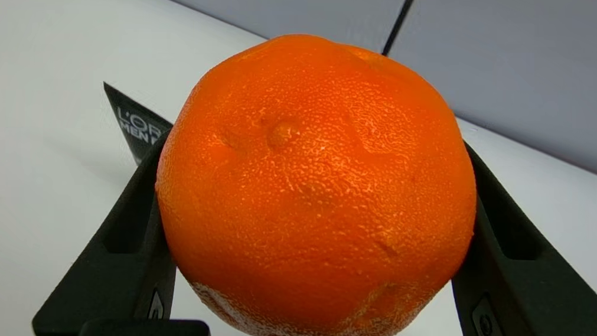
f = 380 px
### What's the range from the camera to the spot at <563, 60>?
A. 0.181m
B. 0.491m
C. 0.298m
C

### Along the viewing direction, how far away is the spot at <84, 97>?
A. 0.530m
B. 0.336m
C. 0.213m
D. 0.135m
B

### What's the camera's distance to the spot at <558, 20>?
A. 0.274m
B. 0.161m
A

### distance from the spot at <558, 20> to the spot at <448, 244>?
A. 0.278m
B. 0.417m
A

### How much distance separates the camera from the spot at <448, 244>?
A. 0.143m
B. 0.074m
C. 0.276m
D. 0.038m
B

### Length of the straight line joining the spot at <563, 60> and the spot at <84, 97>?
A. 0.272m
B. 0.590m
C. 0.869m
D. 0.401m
D

